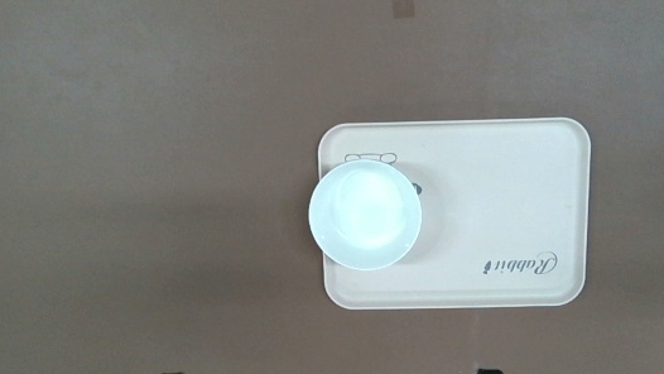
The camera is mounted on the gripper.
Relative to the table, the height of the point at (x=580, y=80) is 0 in.
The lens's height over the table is 22 in.
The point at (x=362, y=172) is 1 in above the table.
